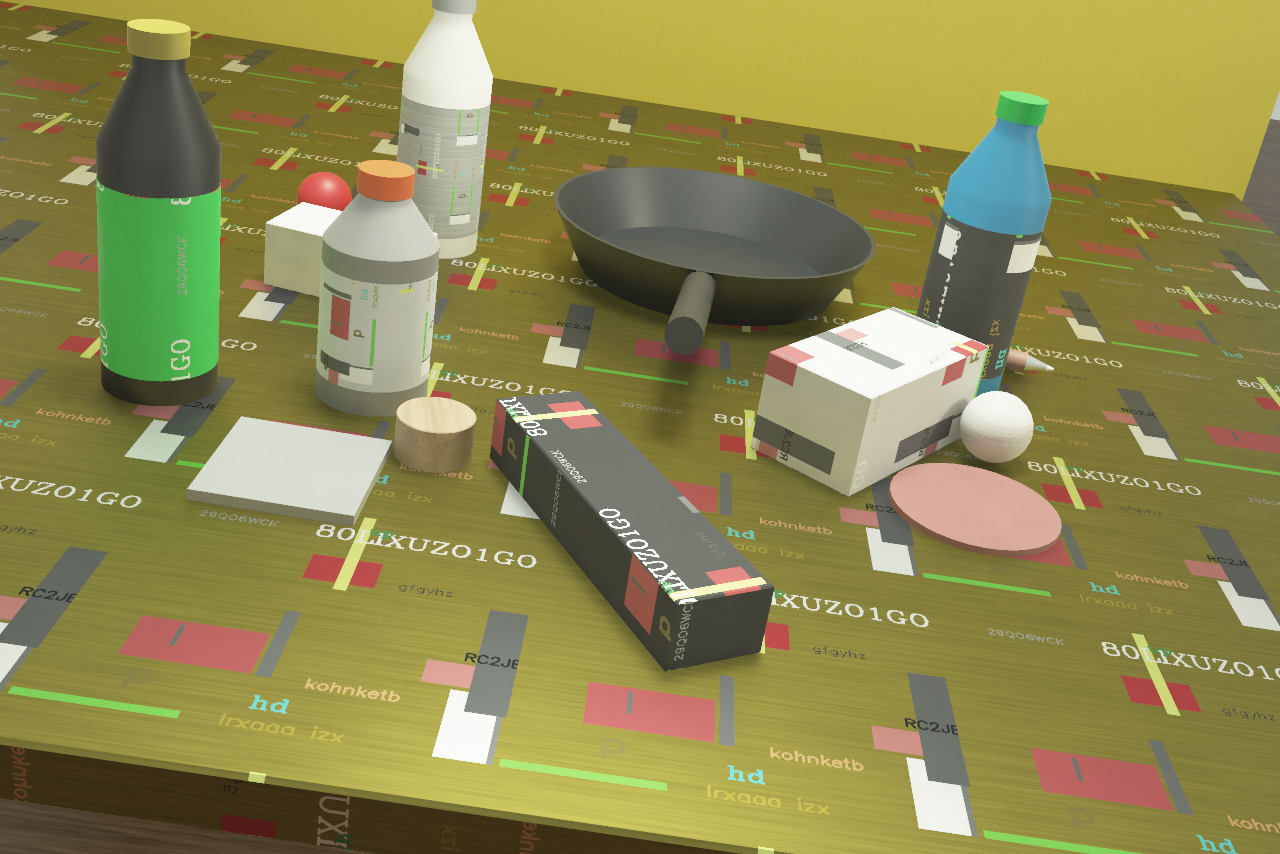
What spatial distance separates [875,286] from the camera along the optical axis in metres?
1.122

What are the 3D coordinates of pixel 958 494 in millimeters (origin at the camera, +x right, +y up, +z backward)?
(180, -38, -817)

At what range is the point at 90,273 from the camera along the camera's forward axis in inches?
36.54

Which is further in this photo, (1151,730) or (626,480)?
(626,480)

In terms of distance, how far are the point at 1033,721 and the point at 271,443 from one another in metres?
0.401

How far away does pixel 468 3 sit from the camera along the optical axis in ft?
3.216

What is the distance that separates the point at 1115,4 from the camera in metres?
1.475

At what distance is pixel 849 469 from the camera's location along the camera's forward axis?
79.7 centimetres

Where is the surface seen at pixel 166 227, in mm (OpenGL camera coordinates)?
(-242, 102, -739)

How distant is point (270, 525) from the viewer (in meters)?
0.692

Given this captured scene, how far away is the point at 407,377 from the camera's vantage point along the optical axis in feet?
2.646

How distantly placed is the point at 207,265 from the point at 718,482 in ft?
0.975

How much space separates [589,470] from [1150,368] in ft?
1.719

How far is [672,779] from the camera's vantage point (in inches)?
22.42

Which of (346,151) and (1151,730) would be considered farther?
(346,151)

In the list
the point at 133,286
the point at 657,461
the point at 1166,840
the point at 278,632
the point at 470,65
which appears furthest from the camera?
the point at 470,65

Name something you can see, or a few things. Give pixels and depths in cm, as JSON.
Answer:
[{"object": "cylinder", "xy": [434, 434], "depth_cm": 74.9}, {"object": "box", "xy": [631, 531], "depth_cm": 66.3}]

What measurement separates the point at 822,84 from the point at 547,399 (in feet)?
2.826
